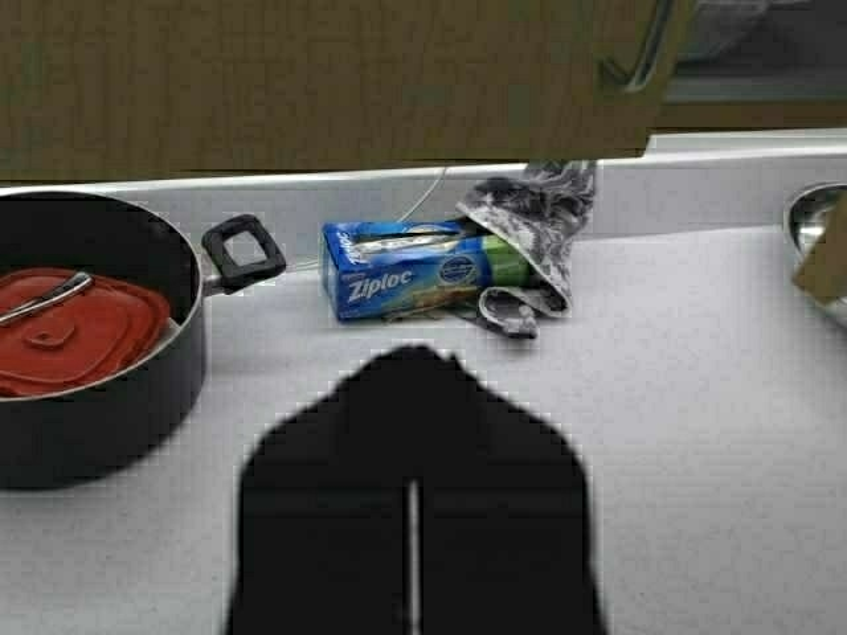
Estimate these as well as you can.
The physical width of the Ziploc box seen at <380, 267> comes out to 8 centimeters.
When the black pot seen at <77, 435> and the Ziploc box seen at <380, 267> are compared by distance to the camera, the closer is the black pot.
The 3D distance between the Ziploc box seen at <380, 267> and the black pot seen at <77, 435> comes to 28 centimeters.
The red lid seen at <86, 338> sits 69 centimeters from the camera.
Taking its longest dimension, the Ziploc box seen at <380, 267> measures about 19 centimeters.
